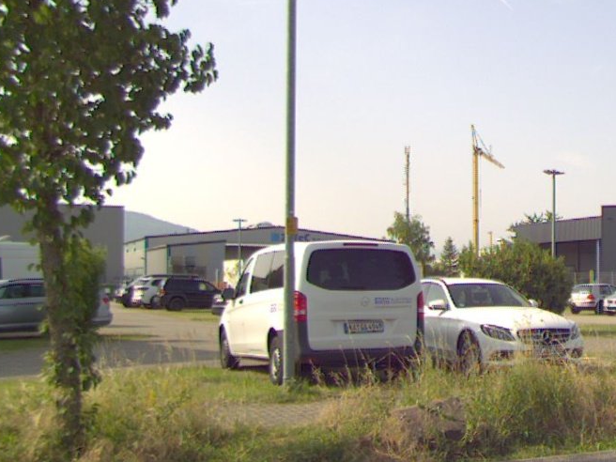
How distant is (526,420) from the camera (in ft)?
27.2

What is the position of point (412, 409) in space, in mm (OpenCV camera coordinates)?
(904, 1489, 7956)

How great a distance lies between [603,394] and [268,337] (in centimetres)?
505

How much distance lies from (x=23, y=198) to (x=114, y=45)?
1386 mm

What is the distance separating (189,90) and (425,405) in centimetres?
322

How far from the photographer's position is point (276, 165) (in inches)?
444

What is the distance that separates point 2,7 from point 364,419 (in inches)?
165

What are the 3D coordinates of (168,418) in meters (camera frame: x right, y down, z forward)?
(-1.12, 1.52, 8.19)

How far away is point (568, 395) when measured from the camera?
27.8 ft

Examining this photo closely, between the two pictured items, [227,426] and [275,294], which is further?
[275,294]

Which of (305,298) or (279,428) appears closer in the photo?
(279,428)

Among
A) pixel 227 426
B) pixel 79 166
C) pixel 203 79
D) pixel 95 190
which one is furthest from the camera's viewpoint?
pixel 227 426

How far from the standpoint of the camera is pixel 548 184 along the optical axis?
2890cm

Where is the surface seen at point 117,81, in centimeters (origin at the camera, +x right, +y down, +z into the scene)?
(-129, -102, 710)

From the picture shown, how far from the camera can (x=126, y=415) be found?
7982 mm

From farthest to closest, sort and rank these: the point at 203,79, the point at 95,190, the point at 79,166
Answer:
1. the point at 203,79
2. the point at 95,190
3. the point at 79,166

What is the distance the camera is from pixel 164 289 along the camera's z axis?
50.6m

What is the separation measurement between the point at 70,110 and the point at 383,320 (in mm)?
5624

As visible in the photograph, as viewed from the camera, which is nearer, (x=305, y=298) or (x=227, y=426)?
(x=227, y=426)

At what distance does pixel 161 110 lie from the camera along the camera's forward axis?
7811 millimetres

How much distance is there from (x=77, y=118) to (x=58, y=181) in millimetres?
891

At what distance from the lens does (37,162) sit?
7258mm

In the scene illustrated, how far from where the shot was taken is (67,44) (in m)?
6.83
